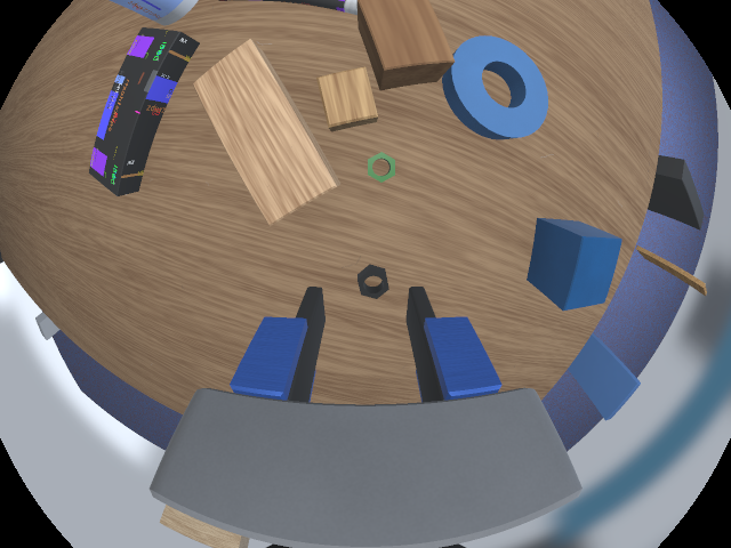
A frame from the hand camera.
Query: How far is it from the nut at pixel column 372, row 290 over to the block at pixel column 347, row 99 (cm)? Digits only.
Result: 12.1
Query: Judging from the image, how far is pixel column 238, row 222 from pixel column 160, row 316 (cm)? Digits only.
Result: 14.7
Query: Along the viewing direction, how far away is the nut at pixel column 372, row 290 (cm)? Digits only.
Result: 17.0
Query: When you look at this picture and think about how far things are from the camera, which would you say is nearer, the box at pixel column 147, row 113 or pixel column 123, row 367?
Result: box at pixel column 147, row 113
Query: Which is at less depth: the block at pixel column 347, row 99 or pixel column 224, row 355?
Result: block at pixel column 347, row 99
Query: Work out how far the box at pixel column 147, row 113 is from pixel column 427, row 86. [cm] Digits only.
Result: 19.4
